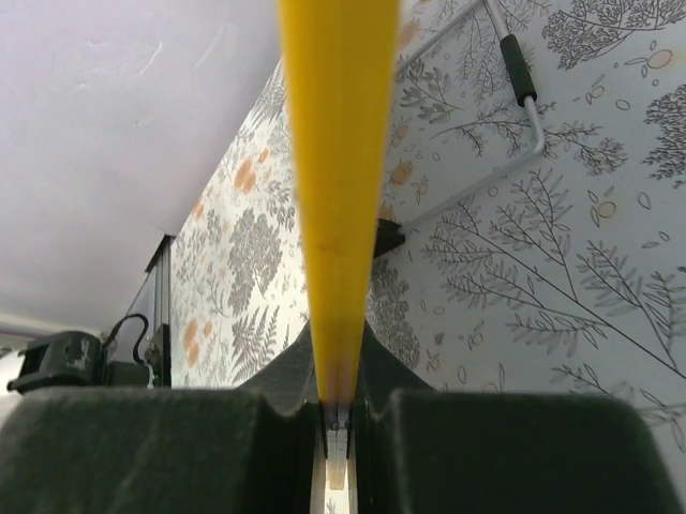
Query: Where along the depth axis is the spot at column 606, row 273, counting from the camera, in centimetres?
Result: approx. 17.5 centimetres
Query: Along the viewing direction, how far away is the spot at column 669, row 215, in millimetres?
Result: approx. 163 millimetres
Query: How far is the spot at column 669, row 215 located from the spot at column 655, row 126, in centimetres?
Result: approx. 4.3 centimetres
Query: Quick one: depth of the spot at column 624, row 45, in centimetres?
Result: approx. 20.1 centimetres
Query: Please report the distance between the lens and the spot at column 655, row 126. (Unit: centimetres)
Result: approx. 17.8 centimetres
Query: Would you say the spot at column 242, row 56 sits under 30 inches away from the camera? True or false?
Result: true
